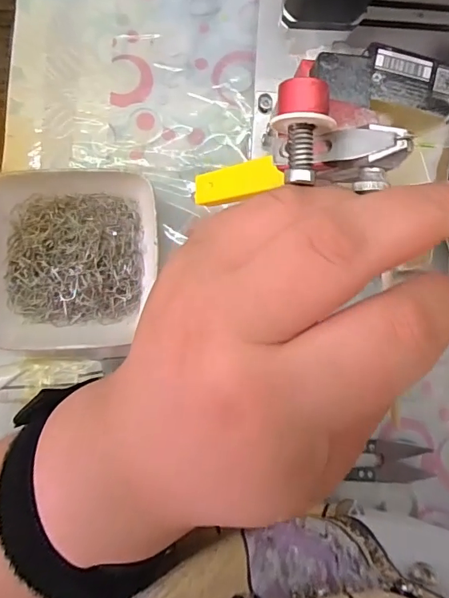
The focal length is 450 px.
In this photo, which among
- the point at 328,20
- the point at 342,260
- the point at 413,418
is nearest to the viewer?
the point at 342,260

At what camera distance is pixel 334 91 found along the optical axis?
0.14 m

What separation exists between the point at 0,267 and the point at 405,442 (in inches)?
10.07

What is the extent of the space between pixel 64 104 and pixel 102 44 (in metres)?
0.05

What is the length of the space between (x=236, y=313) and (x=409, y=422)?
0.21 m

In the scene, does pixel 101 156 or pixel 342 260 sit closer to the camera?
pixel 342 260

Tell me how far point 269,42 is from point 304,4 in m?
0.04

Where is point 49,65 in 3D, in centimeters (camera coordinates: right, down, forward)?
(-11.2, -15.0, 25.8)

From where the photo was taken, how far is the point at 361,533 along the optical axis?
25.0 cm

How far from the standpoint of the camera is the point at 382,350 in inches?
4.15

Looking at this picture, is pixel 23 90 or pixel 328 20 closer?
pixel 328 20

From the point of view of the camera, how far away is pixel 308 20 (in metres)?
0.20

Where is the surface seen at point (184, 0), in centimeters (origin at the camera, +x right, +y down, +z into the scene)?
(-2.7, -19.6, 25.5)

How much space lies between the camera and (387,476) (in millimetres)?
290

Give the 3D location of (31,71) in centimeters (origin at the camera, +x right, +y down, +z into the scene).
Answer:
(-12.3, -14.6, 25.7)

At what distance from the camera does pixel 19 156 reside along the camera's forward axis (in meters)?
0.27

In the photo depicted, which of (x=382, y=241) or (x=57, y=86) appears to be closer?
(x=382, y=241)

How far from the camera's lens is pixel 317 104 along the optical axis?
12.1cm

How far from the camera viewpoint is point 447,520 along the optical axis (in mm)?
294

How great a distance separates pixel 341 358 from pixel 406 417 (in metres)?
0.20

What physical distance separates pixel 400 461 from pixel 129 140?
0.25m

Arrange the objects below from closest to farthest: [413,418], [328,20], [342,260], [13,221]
1. [342,260]
2. [328,20]
3. [13,221]
4. [413,418]

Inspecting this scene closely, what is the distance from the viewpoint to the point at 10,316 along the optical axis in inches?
10.22
